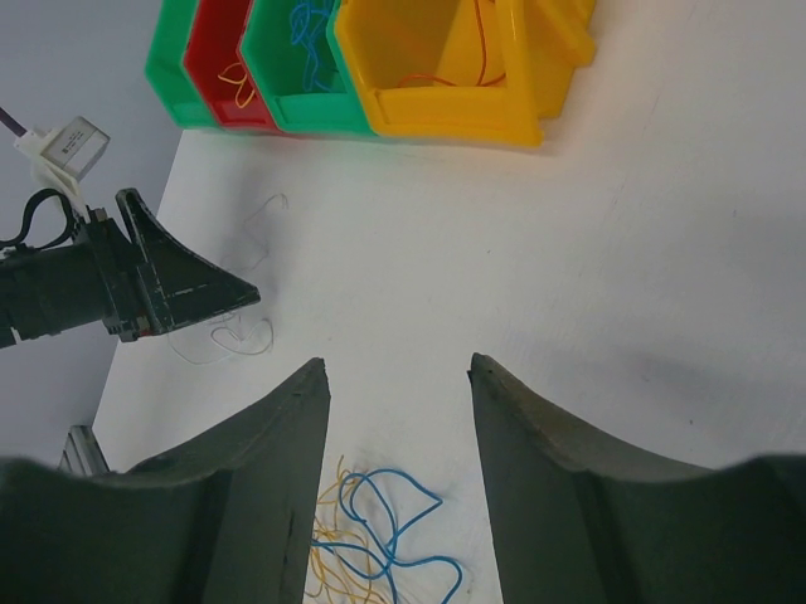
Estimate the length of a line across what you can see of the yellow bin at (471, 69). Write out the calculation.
Physical span ≈ 12.1 cm
Edge pixels: (351, 72), (572, 72)
Apparent span = 572 − 351 = 221 px
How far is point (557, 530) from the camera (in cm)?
6.9
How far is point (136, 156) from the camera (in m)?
0.68
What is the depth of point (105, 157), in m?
0.65
